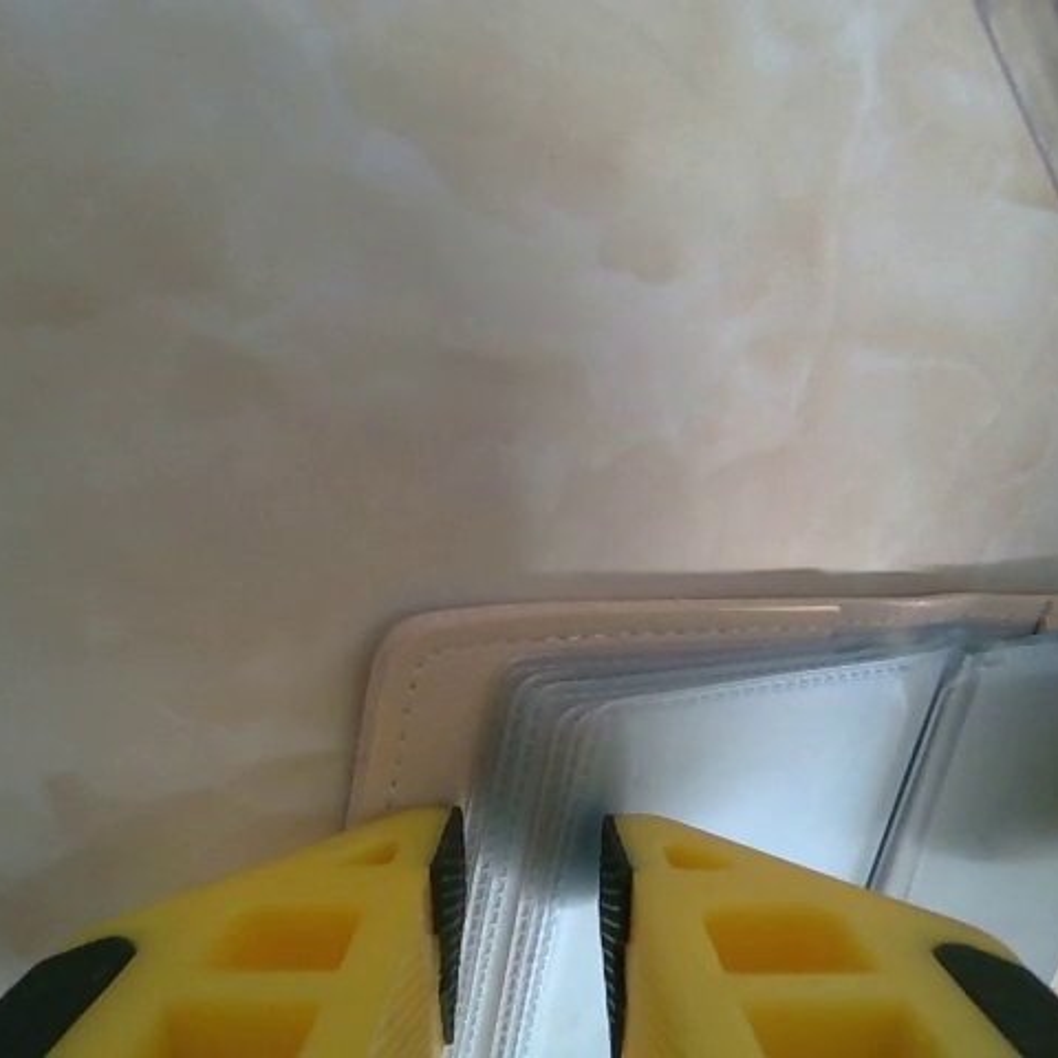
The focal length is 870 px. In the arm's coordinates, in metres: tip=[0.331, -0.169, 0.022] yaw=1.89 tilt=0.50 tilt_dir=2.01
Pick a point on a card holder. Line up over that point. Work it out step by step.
Card holder: pixel (415, 706)
Spot straight below the gripper: (504, 811)
Offset right in the picture ≈ -0.010 m
Offset up in the picture ≈ 0.018 m
Picture right, in the arm's axes = (cos(yaw), sin(yaw)) = (cos(1.89), sin(1.89)) = (-0.314, 0.949)
Picture up, in the arm's axes = (-sin(yaw), cos(yaw)) = (-0.949, -0.314)
Move = offset right * picture right + offset up * picture up = -0.010 * (-0.314, 0.949) + 0.018 * (-0.949, -0.314) = (-0.014, -0.015) m
Goal = tip + move = (0.331, -0.169) + (-0.014, -0.015) = (0.317, -0.184) m
Length of the move = sqrt((-0.014)^2 + (-0.015)^2) = 0.021 m
Already lined up (within 0.02 m)? 0.021 >= 0.02, so no
